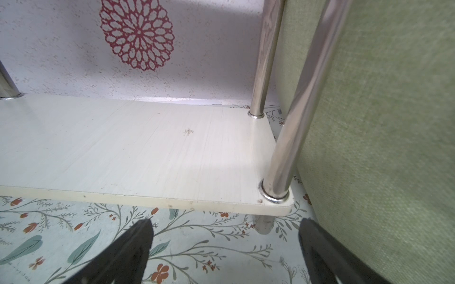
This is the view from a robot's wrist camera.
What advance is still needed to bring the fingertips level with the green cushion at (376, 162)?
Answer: 21mm in the pointing direction.
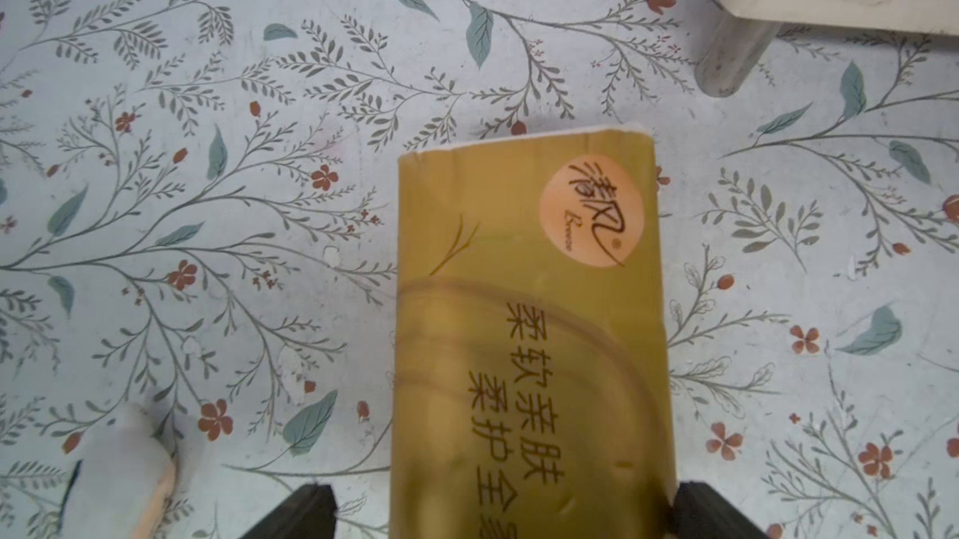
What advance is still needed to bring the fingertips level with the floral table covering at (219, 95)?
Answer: 182mm in the pointing direction.
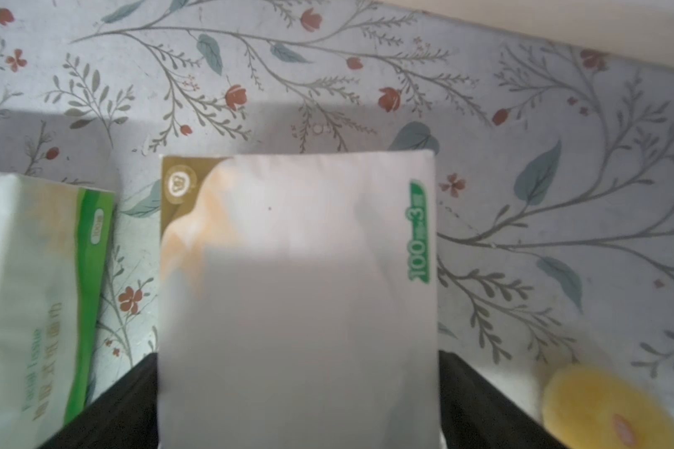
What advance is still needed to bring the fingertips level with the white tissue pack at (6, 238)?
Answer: 20mm in the pointing direction.
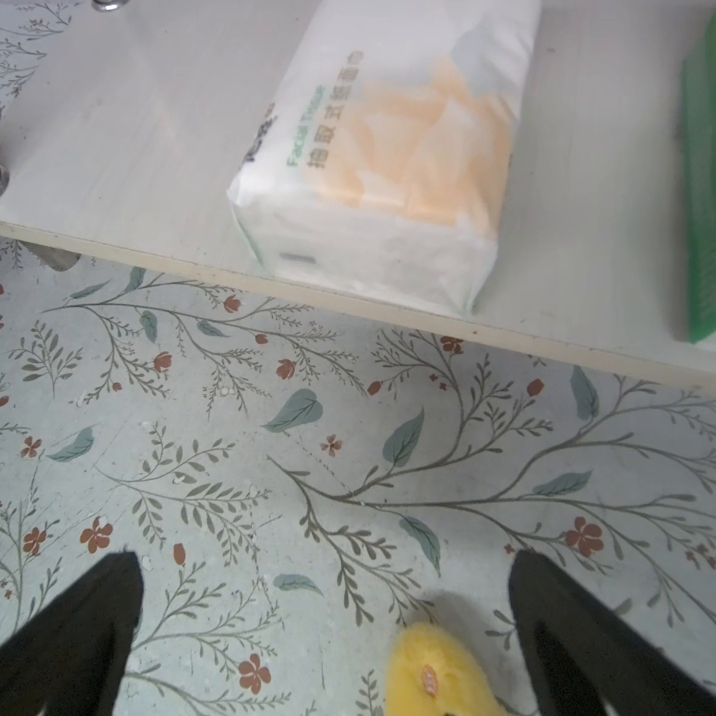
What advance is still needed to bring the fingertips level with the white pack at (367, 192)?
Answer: 64mm in the pointing direction.
